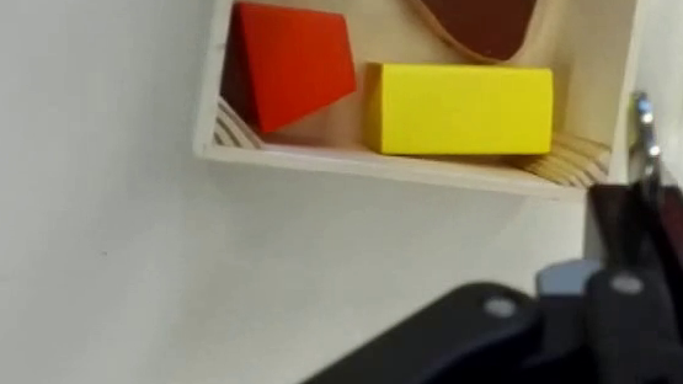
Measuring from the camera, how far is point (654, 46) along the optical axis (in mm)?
323

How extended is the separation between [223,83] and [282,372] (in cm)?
11.6

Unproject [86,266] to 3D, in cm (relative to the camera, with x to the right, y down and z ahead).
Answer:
(-8.4, 2.4, 31.9)

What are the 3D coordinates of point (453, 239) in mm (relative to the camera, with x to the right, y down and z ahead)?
(43, 18, 339)

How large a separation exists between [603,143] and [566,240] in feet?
0.23

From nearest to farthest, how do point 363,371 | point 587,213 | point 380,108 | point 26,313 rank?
point 363,371, point 587,213, point 380,108, point 26,313

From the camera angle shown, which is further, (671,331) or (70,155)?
(70,155)

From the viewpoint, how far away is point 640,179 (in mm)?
161

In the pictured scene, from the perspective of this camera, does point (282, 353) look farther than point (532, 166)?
Yes

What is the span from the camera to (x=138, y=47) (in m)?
0.31

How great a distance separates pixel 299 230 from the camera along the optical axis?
329mm

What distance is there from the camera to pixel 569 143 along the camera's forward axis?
0.31 m

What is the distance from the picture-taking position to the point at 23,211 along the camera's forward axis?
31.2 cm

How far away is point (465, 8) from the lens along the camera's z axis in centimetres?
31.2

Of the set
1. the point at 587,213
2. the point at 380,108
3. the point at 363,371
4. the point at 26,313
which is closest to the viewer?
the point at 363,371

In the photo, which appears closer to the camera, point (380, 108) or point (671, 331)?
point (671, 331)

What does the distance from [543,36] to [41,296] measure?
0.20m

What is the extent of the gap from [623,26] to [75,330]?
209 millimetres

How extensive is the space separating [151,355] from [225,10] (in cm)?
13.3

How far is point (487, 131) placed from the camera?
300 millimetres

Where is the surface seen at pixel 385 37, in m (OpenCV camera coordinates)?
(0.016, -0.055, 0.320)

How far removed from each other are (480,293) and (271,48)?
0.550 feet

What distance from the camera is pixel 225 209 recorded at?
12.73 inches
